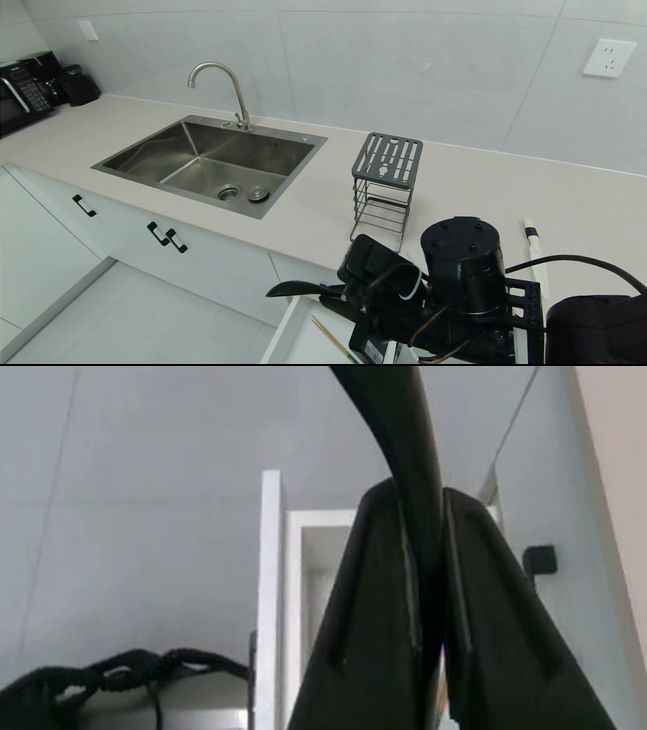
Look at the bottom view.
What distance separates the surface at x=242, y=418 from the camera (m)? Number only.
1.30
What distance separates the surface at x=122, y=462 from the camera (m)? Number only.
1.30
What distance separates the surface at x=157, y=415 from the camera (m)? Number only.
1.33
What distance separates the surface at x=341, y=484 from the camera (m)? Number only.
1.21
